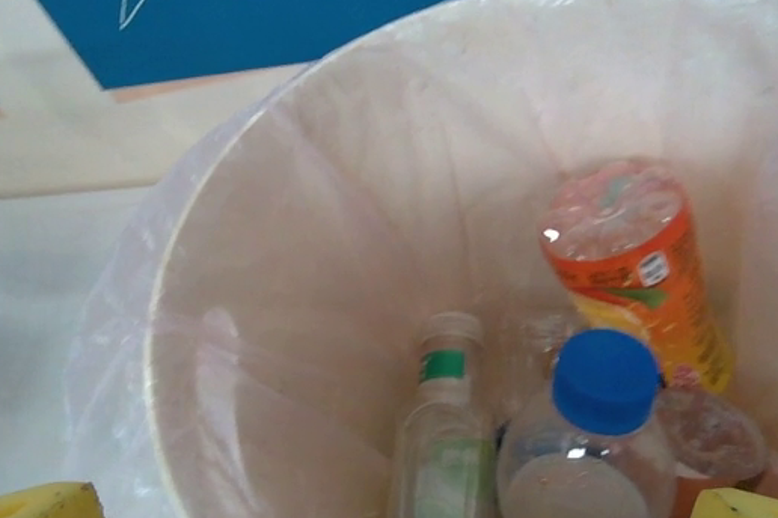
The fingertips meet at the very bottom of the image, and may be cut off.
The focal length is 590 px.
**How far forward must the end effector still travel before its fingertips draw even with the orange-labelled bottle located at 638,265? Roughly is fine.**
Estimated 15cm.

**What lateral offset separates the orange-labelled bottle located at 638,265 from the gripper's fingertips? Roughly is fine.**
Close to 10cm to the right.

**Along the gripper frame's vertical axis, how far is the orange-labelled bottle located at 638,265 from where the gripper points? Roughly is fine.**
Move 2cm down.

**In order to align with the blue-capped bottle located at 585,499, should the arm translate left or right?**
Should be right.

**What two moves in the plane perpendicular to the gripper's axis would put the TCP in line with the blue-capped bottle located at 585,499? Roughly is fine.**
It's 6cm to the right and 7cm down.

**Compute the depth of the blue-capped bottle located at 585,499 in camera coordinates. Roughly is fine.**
It's roughly 20cm from the lens.

